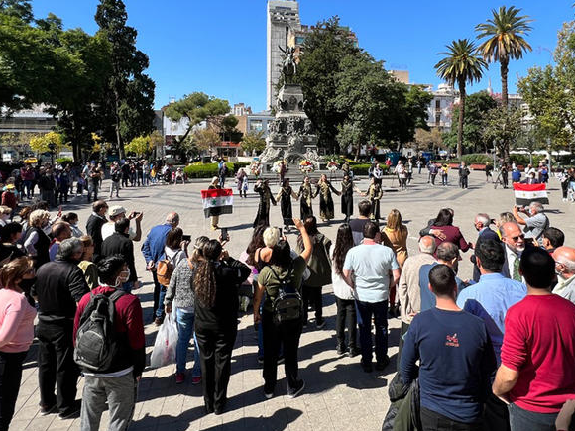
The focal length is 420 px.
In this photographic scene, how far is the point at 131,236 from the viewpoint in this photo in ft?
24.0

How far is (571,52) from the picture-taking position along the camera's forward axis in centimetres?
2951

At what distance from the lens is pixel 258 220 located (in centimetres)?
1110

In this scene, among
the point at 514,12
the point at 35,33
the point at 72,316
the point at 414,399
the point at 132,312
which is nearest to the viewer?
the point at 414,399

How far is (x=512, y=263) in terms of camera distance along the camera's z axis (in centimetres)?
554

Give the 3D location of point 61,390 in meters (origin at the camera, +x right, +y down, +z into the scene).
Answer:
(-2.20, 1.71, 4.44)

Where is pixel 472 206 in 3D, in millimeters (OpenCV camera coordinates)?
(8115, -405, 17836)

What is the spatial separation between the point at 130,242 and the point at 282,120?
28.2 m

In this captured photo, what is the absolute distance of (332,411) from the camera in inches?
168

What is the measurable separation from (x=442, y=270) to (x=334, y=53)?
49.5 metres

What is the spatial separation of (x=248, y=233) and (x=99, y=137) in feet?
148

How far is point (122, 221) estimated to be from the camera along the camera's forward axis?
19.9 ft

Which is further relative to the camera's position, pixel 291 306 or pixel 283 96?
pixel 283 96

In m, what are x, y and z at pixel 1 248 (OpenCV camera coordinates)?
(-3.70, 0.41, 5.84)

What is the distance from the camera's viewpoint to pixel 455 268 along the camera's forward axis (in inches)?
193

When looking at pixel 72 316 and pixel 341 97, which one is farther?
pixel 341 97

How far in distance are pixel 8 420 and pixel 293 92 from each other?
32.2 metres

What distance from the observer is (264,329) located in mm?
4432

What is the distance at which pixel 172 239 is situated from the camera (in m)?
5.49

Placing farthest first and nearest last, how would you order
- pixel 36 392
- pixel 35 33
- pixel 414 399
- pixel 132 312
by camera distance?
pixel 35 33
pixel 36 392
pixel 132 312
pixel 414 399

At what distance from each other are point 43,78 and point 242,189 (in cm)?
1658

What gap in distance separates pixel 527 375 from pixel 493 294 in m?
0.88

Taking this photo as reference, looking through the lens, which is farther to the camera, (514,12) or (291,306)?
(514,12)
